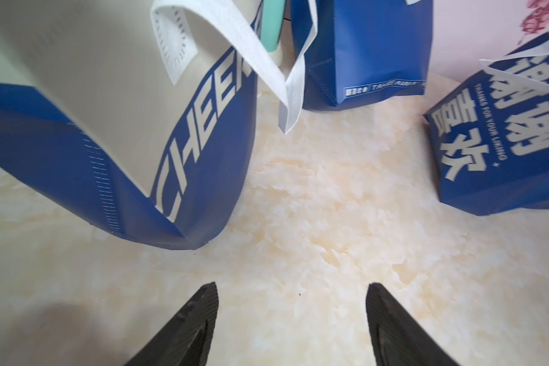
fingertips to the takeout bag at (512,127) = 38.8cm.
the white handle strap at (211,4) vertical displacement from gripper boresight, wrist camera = Up 10.5cm.
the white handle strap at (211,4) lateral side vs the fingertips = Left.
